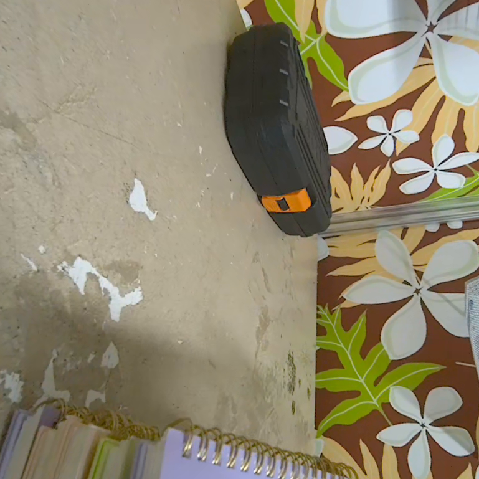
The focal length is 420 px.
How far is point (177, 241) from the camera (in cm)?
31.4
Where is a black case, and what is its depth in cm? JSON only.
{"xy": [272, 121], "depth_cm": 39.5}
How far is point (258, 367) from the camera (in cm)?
46.2
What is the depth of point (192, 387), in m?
0.321
